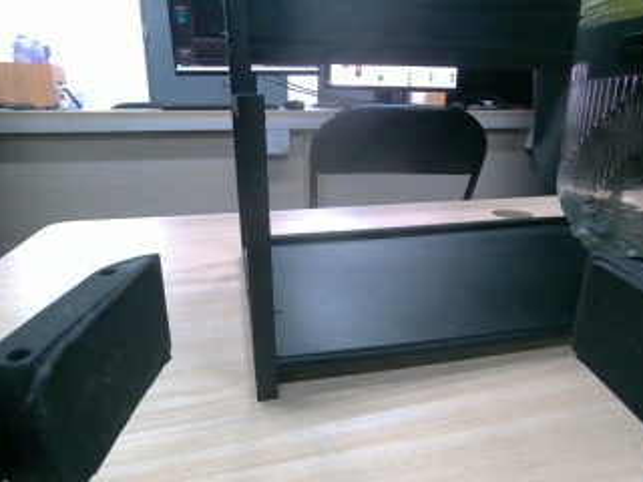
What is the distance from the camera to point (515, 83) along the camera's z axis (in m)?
2.062

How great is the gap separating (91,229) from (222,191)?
1050mm

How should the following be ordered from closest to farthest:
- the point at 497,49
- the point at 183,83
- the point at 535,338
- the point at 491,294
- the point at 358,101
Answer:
the point at 535,338 → the point at 491,294 → the point at 497,49 → the point at 358,101 → the point at 183,83

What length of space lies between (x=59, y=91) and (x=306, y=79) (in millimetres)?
955

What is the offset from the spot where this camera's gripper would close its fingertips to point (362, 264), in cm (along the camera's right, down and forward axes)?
(2.3, 1.2, 25.1)

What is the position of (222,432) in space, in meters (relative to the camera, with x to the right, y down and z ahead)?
(-0.044, 0.084, 0.191)

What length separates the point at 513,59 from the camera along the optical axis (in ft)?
1.246

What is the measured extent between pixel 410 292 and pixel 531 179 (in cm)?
180.0

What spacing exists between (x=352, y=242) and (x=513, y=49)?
222mm

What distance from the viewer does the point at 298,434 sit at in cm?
19.1

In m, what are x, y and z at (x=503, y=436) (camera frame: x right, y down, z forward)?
(0.080, 0.086, 0.189)

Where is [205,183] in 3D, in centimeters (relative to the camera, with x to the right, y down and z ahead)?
(-39.4, -19.6, 149.5)

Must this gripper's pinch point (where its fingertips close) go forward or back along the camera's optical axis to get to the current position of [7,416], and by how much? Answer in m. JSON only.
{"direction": "back", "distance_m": 0.057}

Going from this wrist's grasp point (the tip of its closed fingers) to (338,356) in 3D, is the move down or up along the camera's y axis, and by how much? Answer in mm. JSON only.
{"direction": "down", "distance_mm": 54}

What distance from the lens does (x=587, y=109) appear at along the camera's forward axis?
20.0cm

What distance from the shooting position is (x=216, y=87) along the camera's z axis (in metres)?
2.814

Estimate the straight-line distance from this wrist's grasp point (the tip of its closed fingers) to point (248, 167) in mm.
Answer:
81

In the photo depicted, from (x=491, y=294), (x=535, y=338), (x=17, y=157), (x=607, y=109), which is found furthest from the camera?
(x=17, y=157)

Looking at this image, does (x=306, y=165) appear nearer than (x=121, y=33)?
Yes

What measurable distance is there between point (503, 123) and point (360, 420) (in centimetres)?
181.8

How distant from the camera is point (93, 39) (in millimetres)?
3121

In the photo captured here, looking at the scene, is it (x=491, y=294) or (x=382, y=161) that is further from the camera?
(x=382, y=161)

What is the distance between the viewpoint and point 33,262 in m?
0.387

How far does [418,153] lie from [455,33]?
0.750 m

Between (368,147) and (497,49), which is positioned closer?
(497,49)

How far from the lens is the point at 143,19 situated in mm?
2912

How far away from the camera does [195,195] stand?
4.911ft
